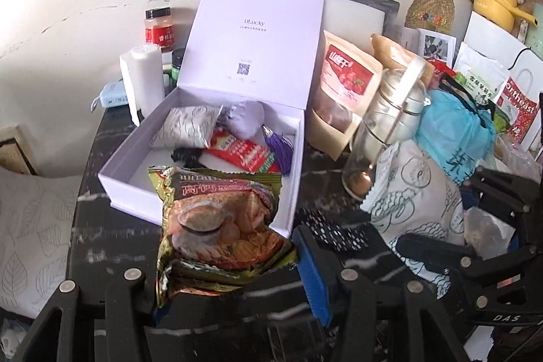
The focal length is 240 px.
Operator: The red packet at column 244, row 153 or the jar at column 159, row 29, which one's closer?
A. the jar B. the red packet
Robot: B
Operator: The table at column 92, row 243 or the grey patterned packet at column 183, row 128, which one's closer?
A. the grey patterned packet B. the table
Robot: B
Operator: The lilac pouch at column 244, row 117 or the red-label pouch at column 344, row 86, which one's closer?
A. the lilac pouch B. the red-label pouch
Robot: B
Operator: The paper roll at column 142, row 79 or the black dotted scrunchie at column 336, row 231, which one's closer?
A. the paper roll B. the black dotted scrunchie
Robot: B
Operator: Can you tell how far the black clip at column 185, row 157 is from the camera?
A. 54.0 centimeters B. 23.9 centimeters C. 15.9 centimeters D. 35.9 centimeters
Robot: D
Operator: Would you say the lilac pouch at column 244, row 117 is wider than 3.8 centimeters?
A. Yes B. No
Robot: A
